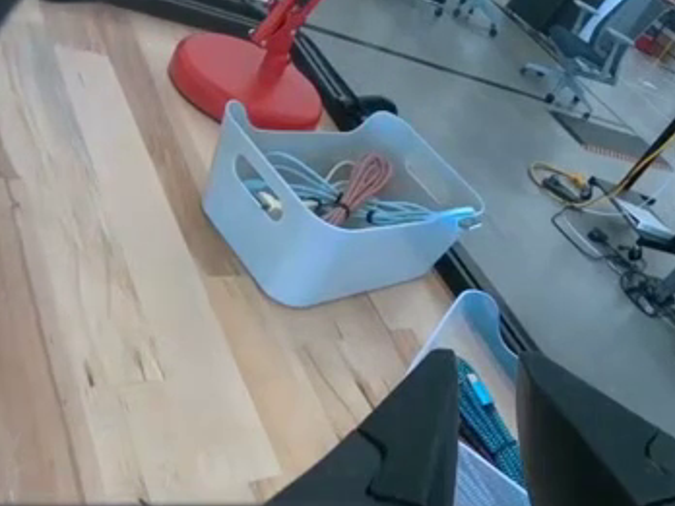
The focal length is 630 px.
So which is further, the surface at (608, 130) or the surface at (379, 72)? Tell me briefly.
Farther: the surface at (608, 130)
Along the viewing direction, how far away is the surface at (383, 384)? Answer in a sentence.
I'd estimate 42.9 centimeters.
Please report the distance between the lens and the surface at (509, 402). Tell me briefly.
Looks like 45.8 centimeters.
Depth to the surface at (348, 268), please. Answer in a sentence.
Its depth is about 43.7 centimeters.
I'm trying to tell which is farther from the camera, the surface at (559, 169) or the surface at (4, 165). Tell me briefly.
The surface at (559, 169), by depth.
If I drew a straight line from the surface at (4, 165) to the surface at (509, 402), how long would it be? Tell me briefly.
Approximately 37.7 centimeters.
Find the distance between the surface at (559, 169) and the surface at (383, 384). Tell me briefly.
roughly 382.6 centimeters
